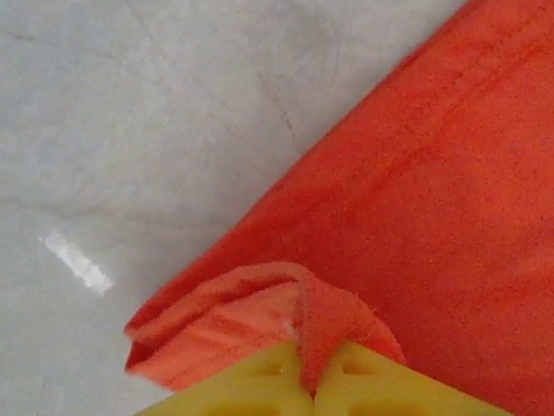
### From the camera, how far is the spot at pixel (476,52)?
141mm

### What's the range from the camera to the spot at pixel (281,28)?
144mm

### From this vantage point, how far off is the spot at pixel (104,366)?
177mm

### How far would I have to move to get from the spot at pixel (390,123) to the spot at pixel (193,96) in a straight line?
57mm

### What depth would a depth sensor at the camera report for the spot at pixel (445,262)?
162mm

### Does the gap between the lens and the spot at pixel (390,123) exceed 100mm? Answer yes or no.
yes

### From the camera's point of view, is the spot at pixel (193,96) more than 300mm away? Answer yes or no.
no

